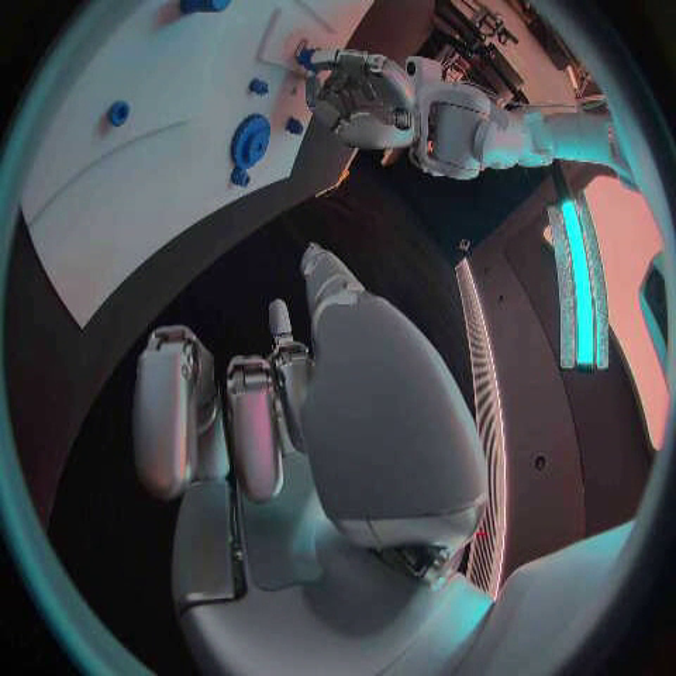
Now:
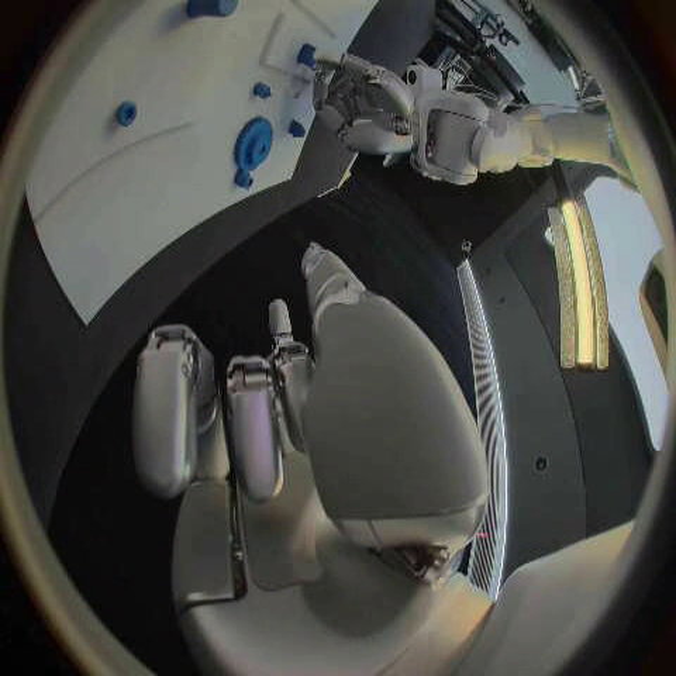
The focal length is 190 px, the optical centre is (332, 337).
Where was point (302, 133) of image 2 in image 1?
[299, 130]
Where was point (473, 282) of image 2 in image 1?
[472, 281]
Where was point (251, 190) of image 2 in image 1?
[248, 189]
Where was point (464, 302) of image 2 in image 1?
[462, 301]
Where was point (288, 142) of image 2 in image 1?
[285, 140]
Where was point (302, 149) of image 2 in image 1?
[300, 147]
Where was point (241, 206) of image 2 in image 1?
[238, 205]
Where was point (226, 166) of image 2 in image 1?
[222, 165]
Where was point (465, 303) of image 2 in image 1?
[464, 302]
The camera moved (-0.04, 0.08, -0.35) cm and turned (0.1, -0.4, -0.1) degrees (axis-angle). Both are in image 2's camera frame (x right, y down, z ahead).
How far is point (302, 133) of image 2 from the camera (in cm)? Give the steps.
Match in image 1: (299, 130)
Lens distortion: too large to triangulate
Depth ≈ 23.1 cm
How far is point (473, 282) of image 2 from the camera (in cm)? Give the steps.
Match in image 1: (472, 281)
Lens distortion: too large to triangulate
Depth ≈ 195.1 cm
